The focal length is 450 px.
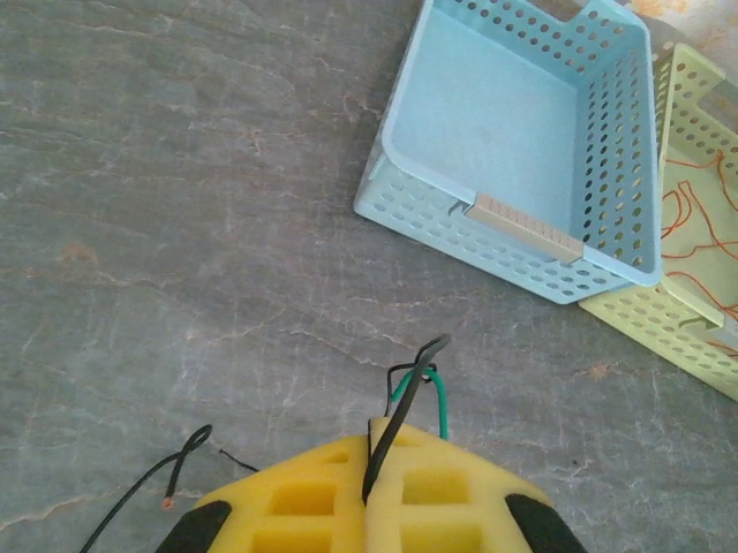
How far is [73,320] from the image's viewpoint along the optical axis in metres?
0.246

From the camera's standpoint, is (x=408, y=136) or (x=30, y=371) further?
(x=408, y=136)

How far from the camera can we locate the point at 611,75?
440 millimetres

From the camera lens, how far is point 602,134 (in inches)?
16.39

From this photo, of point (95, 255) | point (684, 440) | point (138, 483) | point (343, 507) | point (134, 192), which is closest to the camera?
point (343, 507)

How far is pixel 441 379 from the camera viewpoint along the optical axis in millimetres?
310

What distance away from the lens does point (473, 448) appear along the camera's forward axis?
0.987 ft

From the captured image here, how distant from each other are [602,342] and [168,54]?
0.407 metres

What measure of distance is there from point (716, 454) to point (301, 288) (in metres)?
0.371

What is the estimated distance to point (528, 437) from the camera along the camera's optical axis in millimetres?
319

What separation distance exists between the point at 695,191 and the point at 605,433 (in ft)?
1.041

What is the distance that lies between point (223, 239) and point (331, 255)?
73 millimetres

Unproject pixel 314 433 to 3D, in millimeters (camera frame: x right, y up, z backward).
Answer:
(-29, -93, -269)

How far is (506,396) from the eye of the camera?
324 mm

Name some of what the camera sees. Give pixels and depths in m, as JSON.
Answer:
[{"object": "blue basket", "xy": [496, 127], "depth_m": 0.419}, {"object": "green basket", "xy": [692, 104], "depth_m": 0.469}]

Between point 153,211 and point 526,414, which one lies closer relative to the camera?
point 153,211

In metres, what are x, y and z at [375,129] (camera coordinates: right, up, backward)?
(0.010, 0.121, -0.371)

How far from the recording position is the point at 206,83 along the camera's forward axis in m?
0.331
